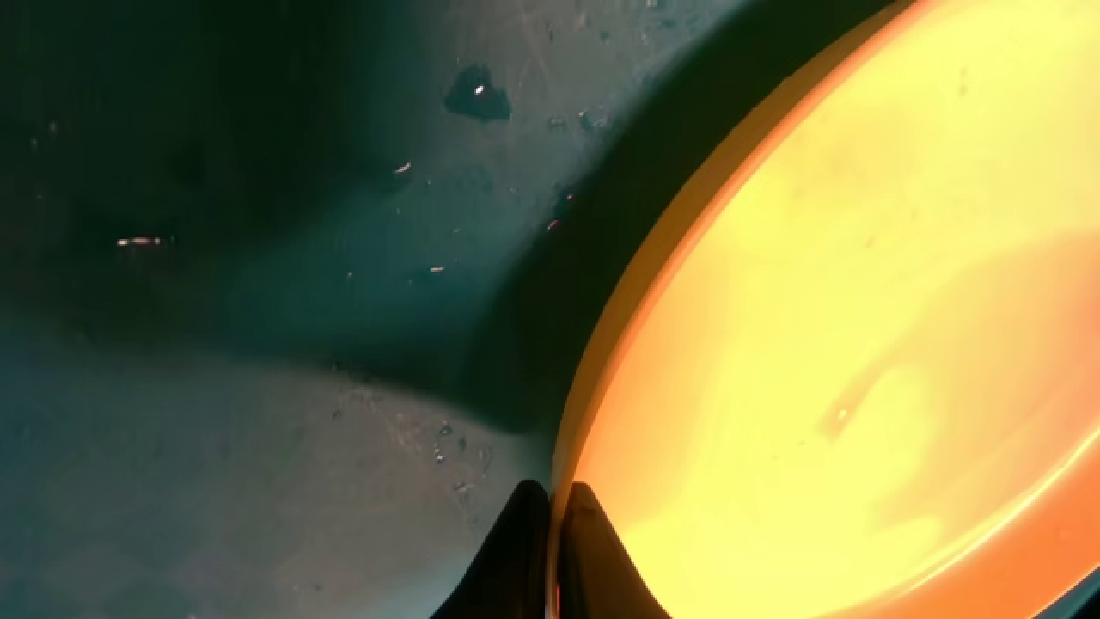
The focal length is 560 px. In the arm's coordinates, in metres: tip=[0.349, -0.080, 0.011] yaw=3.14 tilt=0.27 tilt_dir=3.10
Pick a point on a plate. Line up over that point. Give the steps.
Plate: at (843, 346)
Spot straight below the gripper: (525, 445)
Error right in the picture ≈ 0.066 m
Error up in the picture ≈ 0.016 m
Picture right, in the arm's axes = (cos(yaw), sin(yaw)) = (cos(3.14), sin(3.14)) = (-1.000, 0.002)
Picture up, in the arm's axes = (-sin(yaw), cos(yaw)) = (-0.002, -1.000)
Move = error right × picture right + error up × picture up = 0.066 × (-1.000, 0.002) + 0.016 × (-0.002, -1.000) = (-0.066, -0.016) m
Target = tip + move = (0.349, -0.080) + (-0.066, -0.016) = (0.283, -0.096) m
Length of the move = √((-0.066)² + (-0.016)²) = 0.068 m
Lined up to begin with (within 0.02 m)? 0.068 ≥ 0.02, so no
